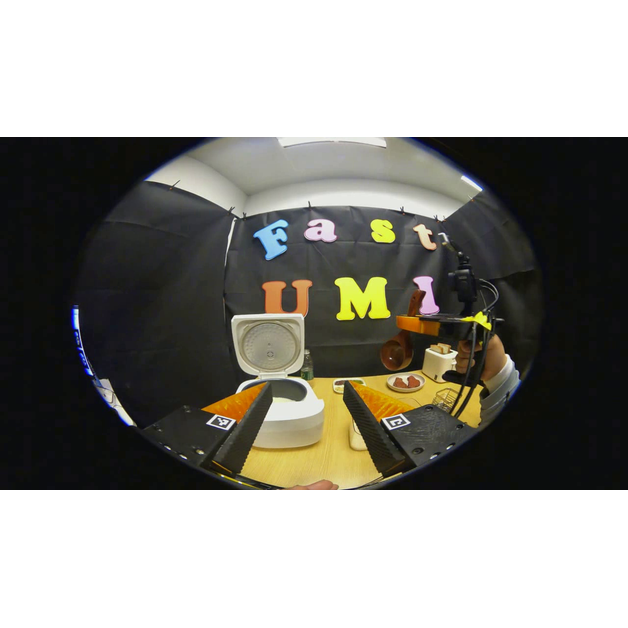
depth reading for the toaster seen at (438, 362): 20.8 inches
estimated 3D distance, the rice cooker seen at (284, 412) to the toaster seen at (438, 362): 27.4 inches
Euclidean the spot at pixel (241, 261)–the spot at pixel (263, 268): 7.4 inches
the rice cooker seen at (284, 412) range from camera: 9.9 inches
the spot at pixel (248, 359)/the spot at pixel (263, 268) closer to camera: The spot at pixel (248, 359)
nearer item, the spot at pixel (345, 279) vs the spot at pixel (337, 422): The spot at pixel (337, 422)
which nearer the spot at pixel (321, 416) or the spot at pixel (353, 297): The spot at pixel (321, 416)
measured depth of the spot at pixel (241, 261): 37.4 inches
